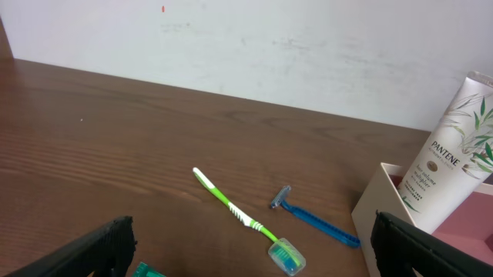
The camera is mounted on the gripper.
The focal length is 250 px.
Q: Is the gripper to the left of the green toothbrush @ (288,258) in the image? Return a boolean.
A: true
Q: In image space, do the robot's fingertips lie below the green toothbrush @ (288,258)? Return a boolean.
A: False.
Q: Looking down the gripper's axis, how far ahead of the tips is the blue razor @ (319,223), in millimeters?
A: Approximately 166 millimetres.
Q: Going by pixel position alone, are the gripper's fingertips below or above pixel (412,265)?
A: Above.
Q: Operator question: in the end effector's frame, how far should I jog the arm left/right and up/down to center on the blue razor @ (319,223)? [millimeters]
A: 90 millimetres to the right and 164 millimetres down.
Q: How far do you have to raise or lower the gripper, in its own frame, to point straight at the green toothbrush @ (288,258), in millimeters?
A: 153 millimetres down.
